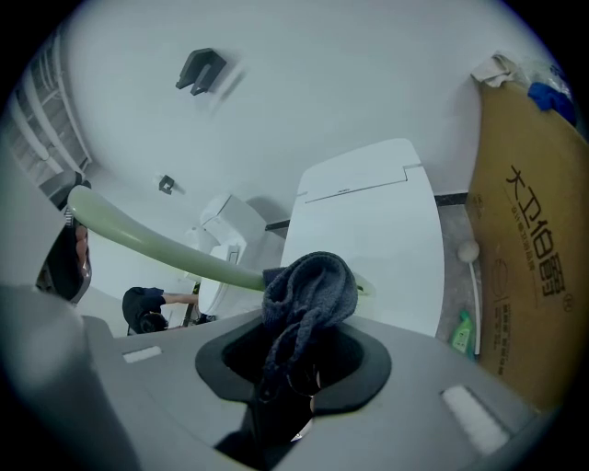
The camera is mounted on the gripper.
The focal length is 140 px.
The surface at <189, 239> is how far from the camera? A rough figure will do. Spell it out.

one thousand five hundred forty-four millimetres

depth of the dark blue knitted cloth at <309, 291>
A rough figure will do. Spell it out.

eighty-seven millimetres

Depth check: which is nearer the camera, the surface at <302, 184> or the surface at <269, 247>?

the surface at <302, 184>

